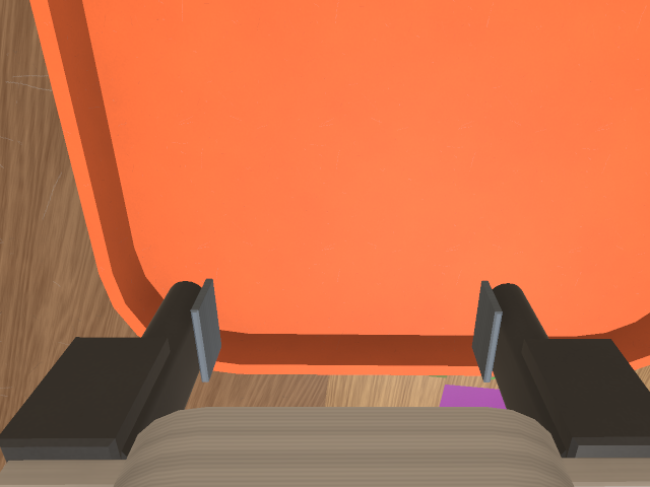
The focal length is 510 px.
Determine the distance from the surface at <90, 82> to the tray near <425, 166>. I need it in inches. No need to be exact. Reply in plain English.
=> I'd say 5in.
Determine the distance from the surface at <283, 302> to the surface at <626, 160>. I need it in inches. No need to be exact. Reply in plain English.
=> I'd say 7in.
Determine the distance from the surface at <266, 64> to the surface at <517, 248>. I need it in inches. No need to be exact. Reply in plain English.
=> I'd say 5in.
Determine the distance from the surface at <36, 235> to the surface at <66, 331>. I need it in inches. No need to be exact. Reply in plain English.
=> I'd say 2in.
How much distance separates the camera from the tray near <425, 166>? I need it in inches. No need to be exact. Reply in plain English.
=> It's 9in away.
Estimate the camera's range to the surface at <36, 235>. I need it in inches. No need to be exact. Reply in plain English.
=> The surface at <36, 235> sits about 10in away.
Which has the larger distance to the camera, the surface at <283, 302> or the surface at <626, 160>? Reply in plain English.
=> The surface at <283, 302> is the more distant one.
What's the camera depth reading for the surface at <66, 331>? I need it in inches. No need to be exact. Reply in plain English.
=> About 11in.
